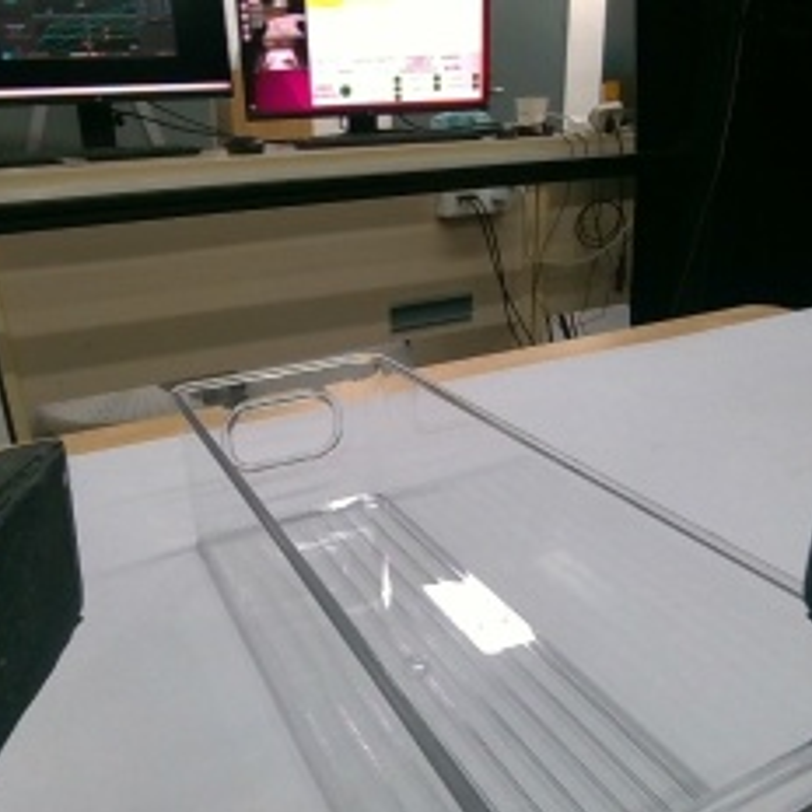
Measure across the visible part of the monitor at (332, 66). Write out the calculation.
Physical span ~ 59.5 cm
Opposite edges: (243, 66), (488, 66)
Span in the image = 488 - 243 = 245 px
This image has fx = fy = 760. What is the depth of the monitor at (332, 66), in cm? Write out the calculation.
Distance from the camera = focal length * physical span / span in the image = 760 * 59.5 / 245 = 184.6 cm
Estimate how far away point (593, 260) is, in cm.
183.3
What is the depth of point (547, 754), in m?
0.22
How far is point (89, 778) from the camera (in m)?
0.23
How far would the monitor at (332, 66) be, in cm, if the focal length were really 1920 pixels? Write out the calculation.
Distance from the camera = focal length * physical span / span in the image = 1920 * 59.5 / 245 = 466.3 cm
